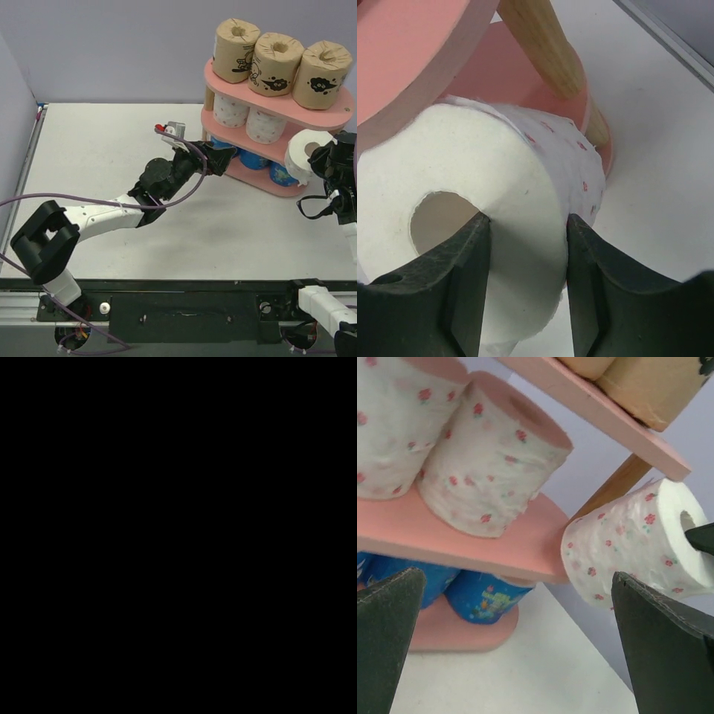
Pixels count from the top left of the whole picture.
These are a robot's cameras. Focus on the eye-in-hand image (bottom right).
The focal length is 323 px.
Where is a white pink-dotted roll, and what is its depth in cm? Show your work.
Location: (639, 544)
Opposite edges: (566, 573), (685, 536)
Size in the image = √((685 - 566)² + (573 - 536)²) = 125 px
Actual size ≈ 11.6 cm
Depth = focal length × actual size / size in the image = 323 × 11.6 / 125 = 30.0 cm
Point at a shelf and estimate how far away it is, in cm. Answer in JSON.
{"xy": [399, 530], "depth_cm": 25.8}
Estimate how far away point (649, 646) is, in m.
0.103
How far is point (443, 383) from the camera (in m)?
0.214
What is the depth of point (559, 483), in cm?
67.8
